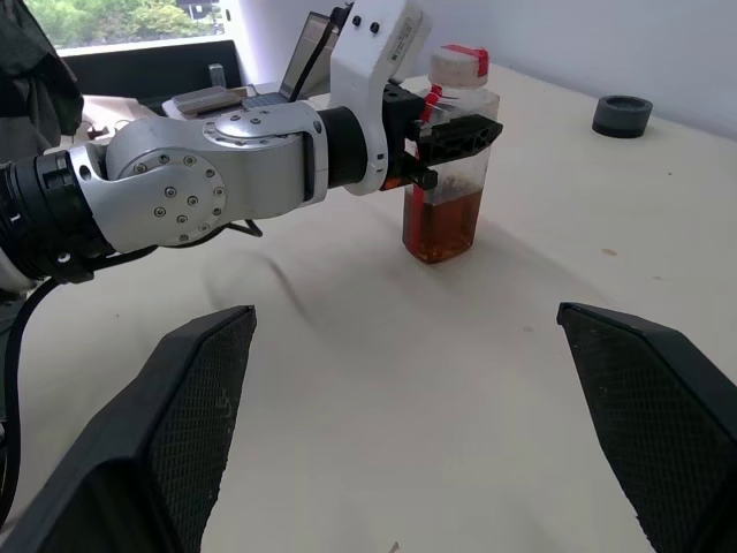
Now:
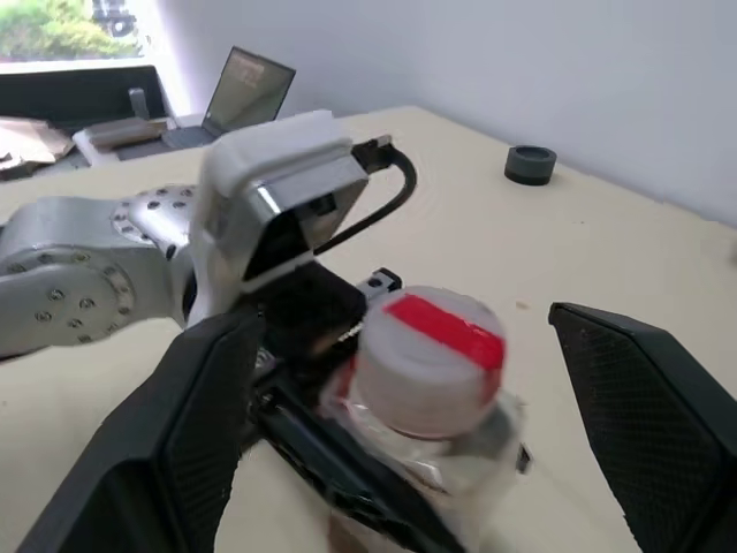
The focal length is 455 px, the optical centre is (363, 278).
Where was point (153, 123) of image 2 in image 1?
[234, 90]
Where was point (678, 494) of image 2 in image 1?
on the gripper
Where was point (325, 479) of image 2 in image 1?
moved
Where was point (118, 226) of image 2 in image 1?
[210, 137]
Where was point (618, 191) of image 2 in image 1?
[727, 143]
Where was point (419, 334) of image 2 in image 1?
moved
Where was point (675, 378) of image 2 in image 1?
on the gripper
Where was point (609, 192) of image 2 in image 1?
[715, 144]
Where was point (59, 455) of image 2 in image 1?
hidden
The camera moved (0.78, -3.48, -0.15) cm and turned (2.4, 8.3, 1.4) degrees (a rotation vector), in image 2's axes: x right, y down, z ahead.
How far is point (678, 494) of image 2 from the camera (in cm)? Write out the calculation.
In image 1: it moves with the camera, so can't triangulate
Estimated depth ≈ 6.3 cm
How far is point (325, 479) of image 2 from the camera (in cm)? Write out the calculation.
In image 1: it moved, so can't triangulate
Estimated depth ≈ 13.5 cm
